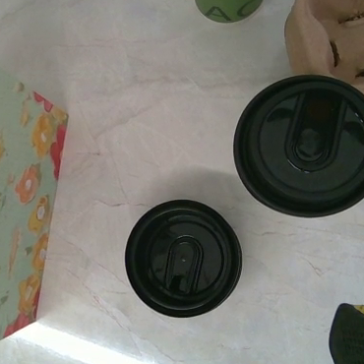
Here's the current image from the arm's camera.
Q1. Need depth of the point at (x=64, y=150) from the camera. In centimetres, please.
A1. Approx. 37.9 centimetres

Q2. Need depth of the point at (x=351, y=229) from the camera. In centimetres, please.
A2. Approx. 34.7 centimetres

Q3. Need depth of the point at (x=199, y=14) from the camera. In centimetres, please.
A3. Approx. 38.0 centimetres

Q4. Need depth of the point at (x=210, y=347) from the camera. In centimetres, please.
A4. Approx. 34.8 centimetres

